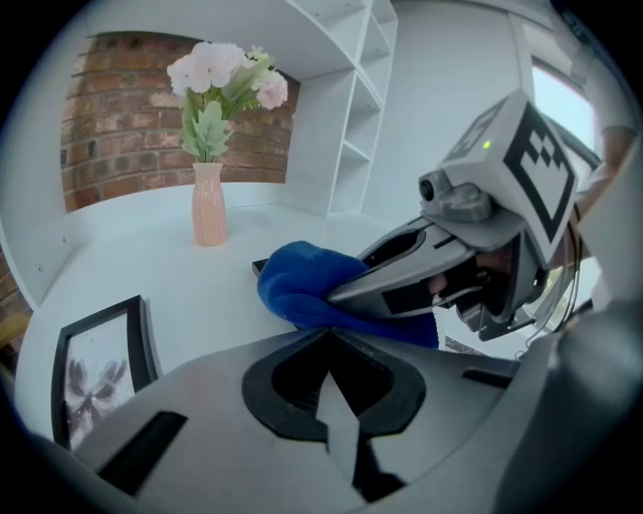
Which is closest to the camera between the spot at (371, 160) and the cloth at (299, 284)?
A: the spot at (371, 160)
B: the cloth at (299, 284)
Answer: B
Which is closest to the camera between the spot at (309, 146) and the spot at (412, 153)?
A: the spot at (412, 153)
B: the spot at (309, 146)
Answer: B
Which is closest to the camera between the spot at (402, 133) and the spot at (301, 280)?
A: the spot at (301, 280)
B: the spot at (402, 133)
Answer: A
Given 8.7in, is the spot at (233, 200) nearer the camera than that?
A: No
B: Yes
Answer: A
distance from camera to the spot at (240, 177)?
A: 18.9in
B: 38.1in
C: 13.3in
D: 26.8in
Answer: A
